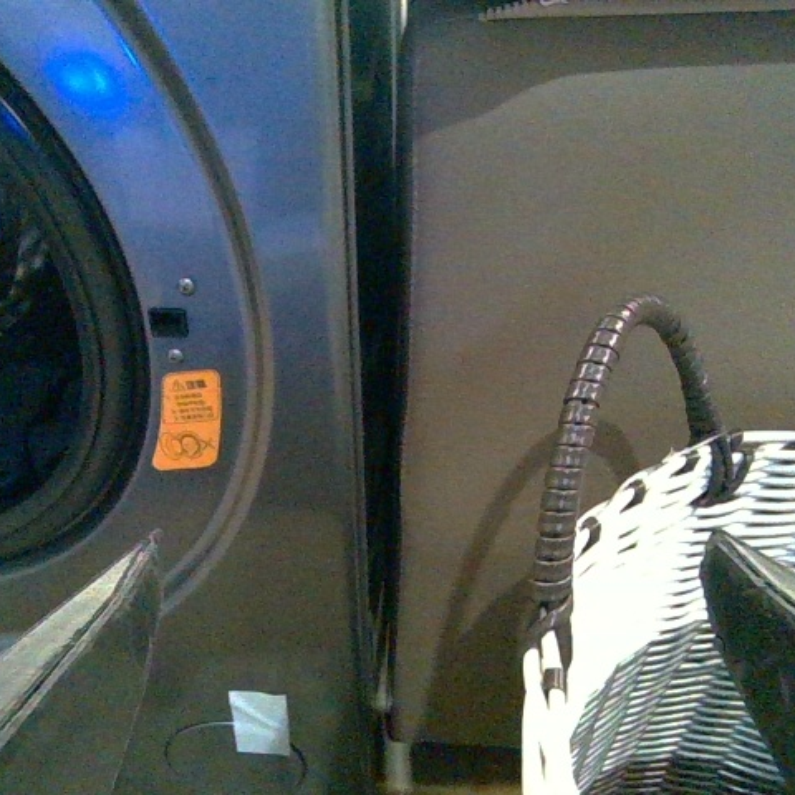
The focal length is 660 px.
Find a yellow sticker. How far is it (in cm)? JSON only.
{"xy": [189, 423], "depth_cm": 34.6}
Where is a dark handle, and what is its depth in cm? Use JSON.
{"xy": [554, 550], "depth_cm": 20.1}
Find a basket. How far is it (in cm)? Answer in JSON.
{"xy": [631, 708], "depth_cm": 38.1}
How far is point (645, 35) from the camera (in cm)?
26.0
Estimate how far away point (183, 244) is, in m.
0.30
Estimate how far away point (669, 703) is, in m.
0.40
